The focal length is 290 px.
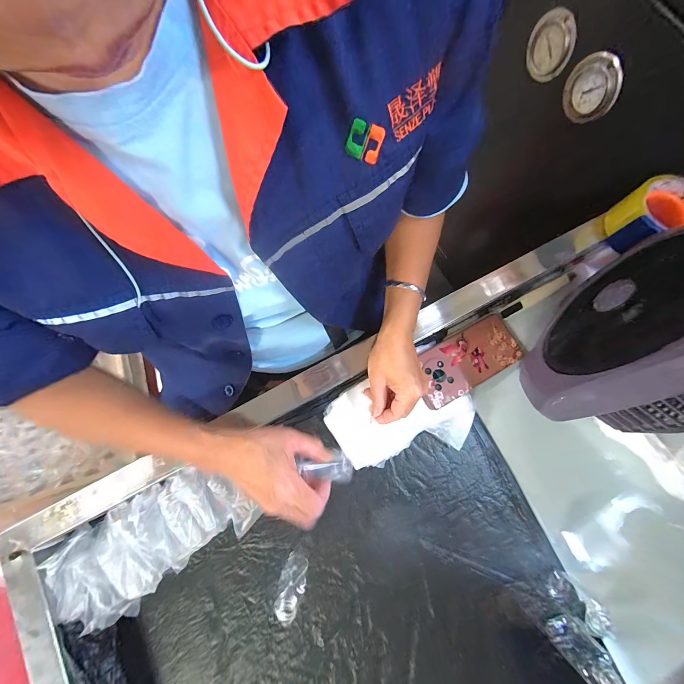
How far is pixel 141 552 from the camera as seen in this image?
0.345m

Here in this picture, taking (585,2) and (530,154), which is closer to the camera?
(585,2)

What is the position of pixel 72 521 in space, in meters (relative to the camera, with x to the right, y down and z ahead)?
(-0.326, 0.216, 0.353)

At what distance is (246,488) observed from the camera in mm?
282

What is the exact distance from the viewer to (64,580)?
34.0cm

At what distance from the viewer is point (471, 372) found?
409 millimetres

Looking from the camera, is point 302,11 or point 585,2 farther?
point 585,2

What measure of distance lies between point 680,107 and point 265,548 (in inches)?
30.45

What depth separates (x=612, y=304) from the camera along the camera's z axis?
304mm

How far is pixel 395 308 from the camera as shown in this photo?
1.127 ft

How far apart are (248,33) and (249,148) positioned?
0.043 m

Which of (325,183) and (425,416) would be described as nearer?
(325,183)

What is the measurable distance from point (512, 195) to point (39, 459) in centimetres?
106.8

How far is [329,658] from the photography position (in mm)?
362

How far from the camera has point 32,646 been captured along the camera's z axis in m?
0.322

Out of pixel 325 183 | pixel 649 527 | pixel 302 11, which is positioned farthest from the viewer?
pixel 649 527

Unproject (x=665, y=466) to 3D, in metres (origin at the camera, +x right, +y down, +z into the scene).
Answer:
(0.409, 0.157, 0.369)

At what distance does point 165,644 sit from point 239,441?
31.7cm

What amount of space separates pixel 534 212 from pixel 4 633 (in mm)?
1431

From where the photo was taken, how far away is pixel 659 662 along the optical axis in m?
0.360

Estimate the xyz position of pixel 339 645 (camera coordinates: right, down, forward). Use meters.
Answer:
(-0.003, 0.379, 0.364)

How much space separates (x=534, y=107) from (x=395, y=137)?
53.4 centimetres

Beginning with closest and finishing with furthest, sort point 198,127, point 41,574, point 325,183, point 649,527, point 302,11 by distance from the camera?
point 302,11 → point 198,127 → point 325,183 → point 41,574 → point 649,527
